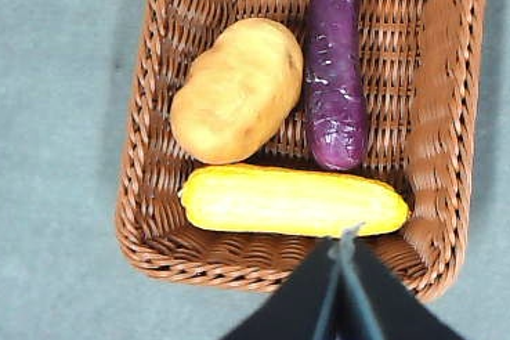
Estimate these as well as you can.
Measured from the camera, the dark purple vegetable is 36.2 centimeters away.
The estimated length of the potato is 9.0 centimeters.
From the image, the width of the potato is estimated at 6.2 centimeters.
The z-distance from the camera to the potato is 34.9 centimeters.
